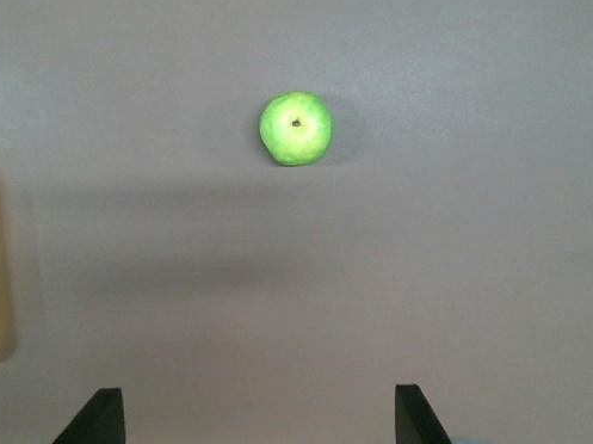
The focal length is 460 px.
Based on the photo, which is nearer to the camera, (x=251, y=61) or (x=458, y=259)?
(x=251, y=61)

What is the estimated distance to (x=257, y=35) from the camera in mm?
506

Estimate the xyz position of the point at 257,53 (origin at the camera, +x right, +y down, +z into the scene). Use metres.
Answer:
(-0.043, -0.186, 0.509)

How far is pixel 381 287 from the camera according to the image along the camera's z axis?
0.56 m

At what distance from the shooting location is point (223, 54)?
51.1cm

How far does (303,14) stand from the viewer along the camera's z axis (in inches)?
19.70

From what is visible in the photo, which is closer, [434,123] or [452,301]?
[434,123]

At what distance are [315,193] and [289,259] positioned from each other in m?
0.09

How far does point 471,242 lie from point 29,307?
553mm

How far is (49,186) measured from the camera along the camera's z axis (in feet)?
1.79

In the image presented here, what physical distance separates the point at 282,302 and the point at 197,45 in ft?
1.03

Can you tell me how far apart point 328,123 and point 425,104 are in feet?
0.41

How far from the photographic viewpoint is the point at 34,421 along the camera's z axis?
0.61m

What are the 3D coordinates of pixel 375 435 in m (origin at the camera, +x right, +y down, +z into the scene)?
(0.103, 0.278, 0.599)

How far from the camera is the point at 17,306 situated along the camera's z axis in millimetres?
577

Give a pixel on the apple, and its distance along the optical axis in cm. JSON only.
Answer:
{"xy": [295, 128], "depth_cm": 45.7}

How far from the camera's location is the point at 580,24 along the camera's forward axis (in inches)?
19.48
